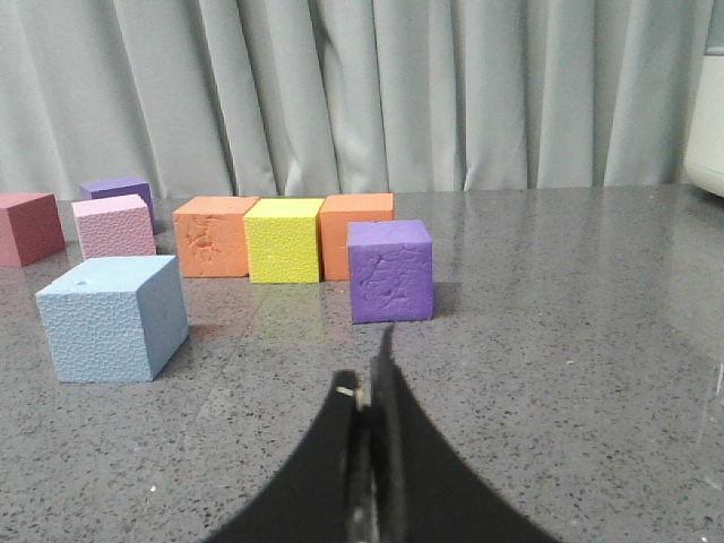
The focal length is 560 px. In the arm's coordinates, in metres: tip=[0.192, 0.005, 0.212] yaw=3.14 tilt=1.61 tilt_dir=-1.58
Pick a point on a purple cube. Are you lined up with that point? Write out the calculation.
Purple cube: at (390, 270)
Where the gripper would land, going straight down: below the image
Gap right in the image ≈ 0.012 m
Gap up in the image ≈ 0.260 m
Image right, in the arm's axes = (cos(yaw), sin(yaw)) = (cos(3.14), sin(3.14)) = (-1.000, 0.002)
Image up, in the arm's axes = (-sin(yaw), cos(yaw)) = (-0.002, -1.000)
Move = gap right × image right + gap up × image up = 0.012 × (-1.000, 0.002) + 0.260 × (-0.002, -1.000) = (-0.013, -0.260) m
Target = tip + move = (0.192, 0.005) + (-0.013, -0.260) = (0.179, -0.255) m
Length of the move = √((-0.013)² + (-0.260)²) = 0.260 m
Lined up (within 0.02 m)? 0.260 ≥ 0.02, so no
